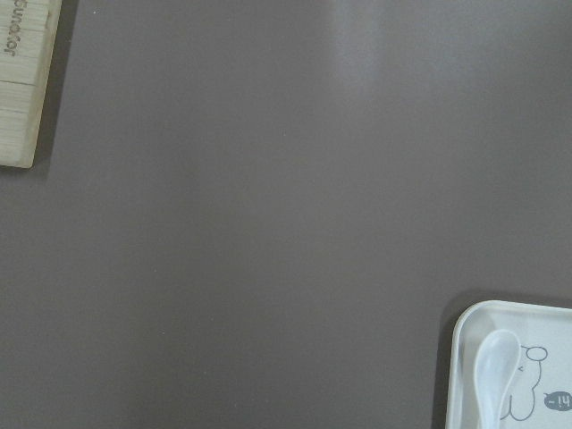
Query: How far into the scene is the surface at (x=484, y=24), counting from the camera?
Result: 37.8 cm
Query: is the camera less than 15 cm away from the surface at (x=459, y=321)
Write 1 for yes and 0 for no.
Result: 0
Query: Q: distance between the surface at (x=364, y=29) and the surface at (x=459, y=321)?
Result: 26.4 cm
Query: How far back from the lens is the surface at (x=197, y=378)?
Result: 33.3 cm
